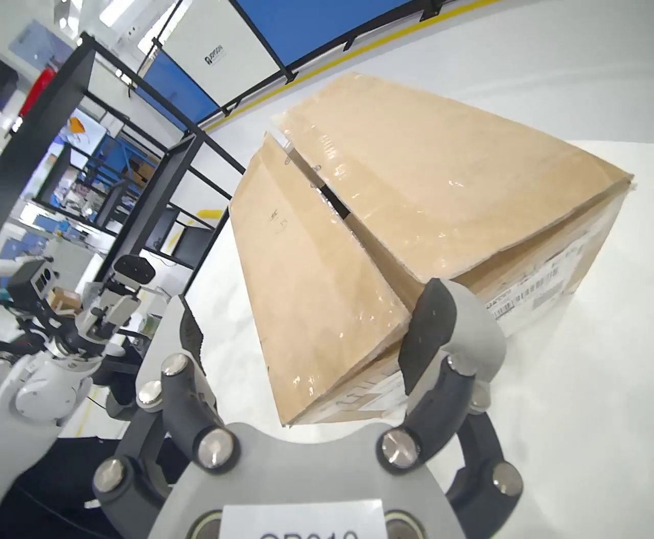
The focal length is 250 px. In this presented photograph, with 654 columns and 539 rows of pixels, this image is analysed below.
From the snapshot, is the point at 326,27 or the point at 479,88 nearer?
the point at 479,88

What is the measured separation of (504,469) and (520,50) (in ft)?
5.903

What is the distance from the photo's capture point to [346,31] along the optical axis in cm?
202.7

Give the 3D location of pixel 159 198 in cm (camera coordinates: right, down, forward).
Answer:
(-49.0, -19.3, 71.6)

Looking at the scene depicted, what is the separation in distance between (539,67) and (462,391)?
1639mm

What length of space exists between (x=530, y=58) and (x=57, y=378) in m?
1.926

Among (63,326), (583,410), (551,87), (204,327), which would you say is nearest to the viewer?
(583,410)

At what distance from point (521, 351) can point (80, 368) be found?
559 mm

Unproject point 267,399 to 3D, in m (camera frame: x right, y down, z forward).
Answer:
(-0.089, 0.210, 0.383)

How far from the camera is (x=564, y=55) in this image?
97.1cm

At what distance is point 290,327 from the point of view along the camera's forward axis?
0.184 m

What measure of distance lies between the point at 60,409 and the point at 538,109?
165.7 cm

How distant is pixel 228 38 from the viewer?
7.795 ft

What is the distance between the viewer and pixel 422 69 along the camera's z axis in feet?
4.887

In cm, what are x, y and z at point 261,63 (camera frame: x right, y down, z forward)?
(-68.6, -216.4, 255.5)

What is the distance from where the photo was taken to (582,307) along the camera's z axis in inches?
8.51

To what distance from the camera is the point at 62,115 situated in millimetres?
599

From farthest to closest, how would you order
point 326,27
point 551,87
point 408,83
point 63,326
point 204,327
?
point 326,27
point 408,83
point 551,87
point 204,327
point 63,326

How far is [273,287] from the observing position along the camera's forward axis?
211 millimetres

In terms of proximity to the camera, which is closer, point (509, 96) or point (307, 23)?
point (509, 96)

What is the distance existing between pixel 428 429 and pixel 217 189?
3.949ft

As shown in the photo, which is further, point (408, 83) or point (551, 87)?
point (408, 83)

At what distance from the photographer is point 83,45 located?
19.58 inches
